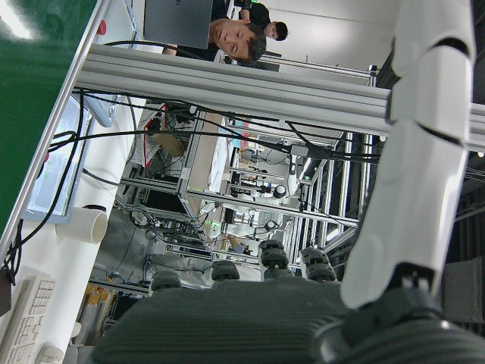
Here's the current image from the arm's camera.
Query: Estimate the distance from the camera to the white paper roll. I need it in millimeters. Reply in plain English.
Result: The depth is 846mm.
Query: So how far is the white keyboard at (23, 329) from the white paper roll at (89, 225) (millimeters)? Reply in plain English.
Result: The distance is about 253mm.
